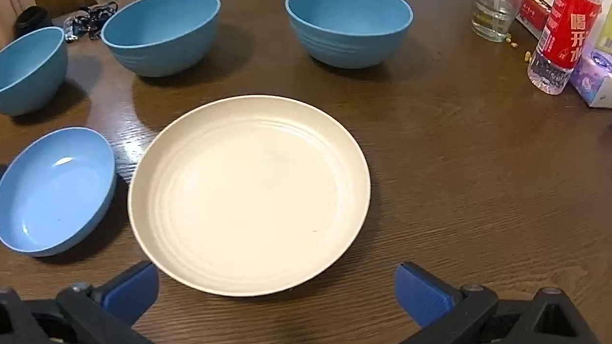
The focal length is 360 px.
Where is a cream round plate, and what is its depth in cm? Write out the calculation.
Position in the image: (248, 196)
Edges: (128, 195), (370, 195)
Span in pixels = 370 − 128 = 242 px
Physical span ≈ 19.4 cm
Depth = focal length × physical span / span in pixels = 360 × 19.4 / 242 = 28.9 cm
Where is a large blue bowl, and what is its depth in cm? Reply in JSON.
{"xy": [349, 24], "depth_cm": 44.1}
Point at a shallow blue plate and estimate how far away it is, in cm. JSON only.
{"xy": [56, 191], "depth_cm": 31.5}
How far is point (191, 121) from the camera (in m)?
0.334
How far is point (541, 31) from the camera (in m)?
0.453
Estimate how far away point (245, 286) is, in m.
0.248
